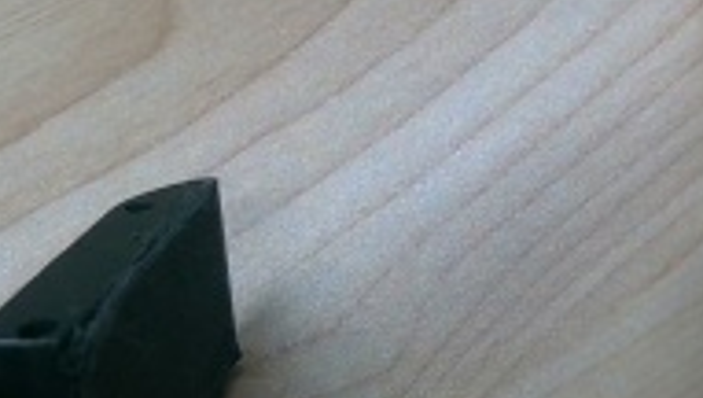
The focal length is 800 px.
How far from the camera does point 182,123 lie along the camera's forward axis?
0.404 ft

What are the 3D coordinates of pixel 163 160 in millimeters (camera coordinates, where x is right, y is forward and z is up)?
(-26, 120, 5)

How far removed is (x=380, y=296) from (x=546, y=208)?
1.03 inches

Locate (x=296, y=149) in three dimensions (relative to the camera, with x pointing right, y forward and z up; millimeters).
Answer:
(-8, 119, 7)

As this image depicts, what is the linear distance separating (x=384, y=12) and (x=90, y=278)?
0.237 feet

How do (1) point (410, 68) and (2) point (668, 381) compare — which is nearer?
(2) point (668, 381)

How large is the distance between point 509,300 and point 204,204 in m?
0.041

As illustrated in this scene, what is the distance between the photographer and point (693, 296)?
3.97 inches

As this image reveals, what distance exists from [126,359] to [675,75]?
0.293ft

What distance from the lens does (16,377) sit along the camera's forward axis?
65mm

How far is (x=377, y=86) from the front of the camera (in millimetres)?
123

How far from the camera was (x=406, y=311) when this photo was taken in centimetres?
10.5

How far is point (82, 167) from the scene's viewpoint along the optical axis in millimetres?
121

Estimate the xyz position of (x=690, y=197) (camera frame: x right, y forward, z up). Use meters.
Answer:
(0.048, 0.108, 0.000)

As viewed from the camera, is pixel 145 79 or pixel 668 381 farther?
pixel 145 79

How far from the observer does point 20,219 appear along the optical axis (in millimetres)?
118

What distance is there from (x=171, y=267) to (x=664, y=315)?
62mm

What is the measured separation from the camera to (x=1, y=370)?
2.57 inches

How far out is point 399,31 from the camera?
127 millimetres

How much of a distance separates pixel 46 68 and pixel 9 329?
0.073 metres

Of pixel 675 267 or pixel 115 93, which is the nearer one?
pixel 675 267
